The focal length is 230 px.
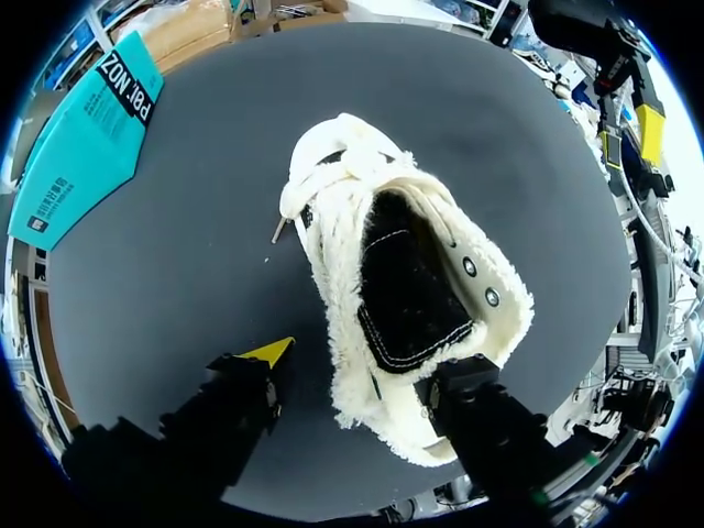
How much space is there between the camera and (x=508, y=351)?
8.8 cm

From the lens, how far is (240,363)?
0.277 ft

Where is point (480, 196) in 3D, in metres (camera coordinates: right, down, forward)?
(0.124, -0.061, 0.199)

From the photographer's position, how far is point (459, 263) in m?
0.102

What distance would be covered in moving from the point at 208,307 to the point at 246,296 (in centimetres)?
3.7

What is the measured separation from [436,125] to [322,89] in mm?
134

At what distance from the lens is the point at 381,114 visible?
0.209 meters

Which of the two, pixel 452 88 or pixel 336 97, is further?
pixel 452 88

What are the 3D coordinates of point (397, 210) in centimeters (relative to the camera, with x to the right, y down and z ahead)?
(2.3, -2.5, 11.8)

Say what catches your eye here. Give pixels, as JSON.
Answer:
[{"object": "teal shoebox", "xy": [83, 149]}]

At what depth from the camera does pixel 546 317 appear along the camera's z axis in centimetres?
18.1

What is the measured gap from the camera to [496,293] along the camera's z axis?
0.086 meters

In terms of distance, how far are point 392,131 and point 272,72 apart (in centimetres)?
18.8

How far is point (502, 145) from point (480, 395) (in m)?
0.281

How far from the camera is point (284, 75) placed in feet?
0.711

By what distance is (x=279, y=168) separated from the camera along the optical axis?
187mm

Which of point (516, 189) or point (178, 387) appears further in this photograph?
point (516, 189)

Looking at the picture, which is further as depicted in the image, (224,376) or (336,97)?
(336,97)
